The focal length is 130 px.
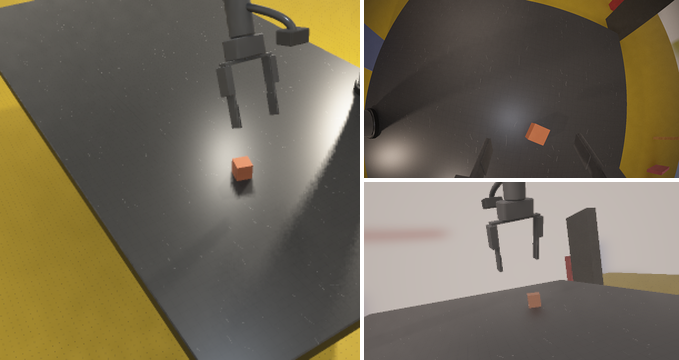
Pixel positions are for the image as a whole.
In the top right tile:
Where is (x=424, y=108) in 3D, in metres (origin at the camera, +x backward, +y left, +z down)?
(-0.233, 0.215, 0.043)

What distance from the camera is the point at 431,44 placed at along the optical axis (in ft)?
0.867

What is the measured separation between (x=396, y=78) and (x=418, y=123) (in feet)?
0.471

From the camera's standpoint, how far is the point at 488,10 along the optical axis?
305 mm

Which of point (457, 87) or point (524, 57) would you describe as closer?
point (457, 87)

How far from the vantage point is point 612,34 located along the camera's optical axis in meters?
0.358

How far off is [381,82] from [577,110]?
0.537 m

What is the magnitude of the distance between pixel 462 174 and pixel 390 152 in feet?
0.737

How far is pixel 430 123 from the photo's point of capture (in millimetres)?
229

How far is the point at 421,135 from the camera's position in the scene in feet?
0.719

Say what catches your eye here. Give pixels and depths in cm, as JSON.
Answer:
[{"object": "block", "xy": [537, 134], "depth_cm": 22.6}]

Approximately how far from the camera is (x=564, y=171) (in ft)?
0.806

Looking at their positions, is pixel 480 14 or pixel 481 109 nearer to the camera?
pixel 481 109

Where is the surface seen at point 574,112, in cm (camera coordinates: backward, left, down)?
(-27.7, -12.1, 5.4)

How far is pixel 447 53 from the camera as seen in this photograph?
26.6cm

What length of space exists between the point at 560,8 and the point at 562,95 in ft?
4.569

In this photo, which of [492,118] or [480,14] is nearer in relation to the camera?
[492,118]

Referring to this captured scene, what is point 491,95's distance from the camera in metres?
0.261
